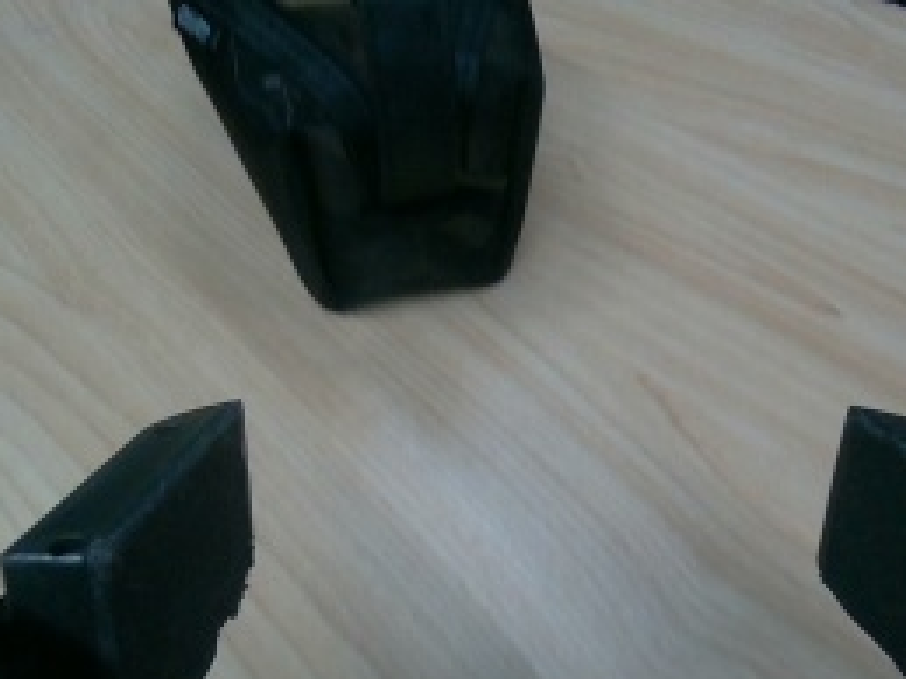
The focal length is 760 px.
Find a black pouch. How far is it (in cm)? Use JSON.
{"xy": [376, 92], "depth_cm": 16.5}
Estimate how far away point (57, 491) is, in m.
0.178
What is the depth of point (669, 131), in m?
0.269
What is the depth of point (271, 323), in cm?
21.2
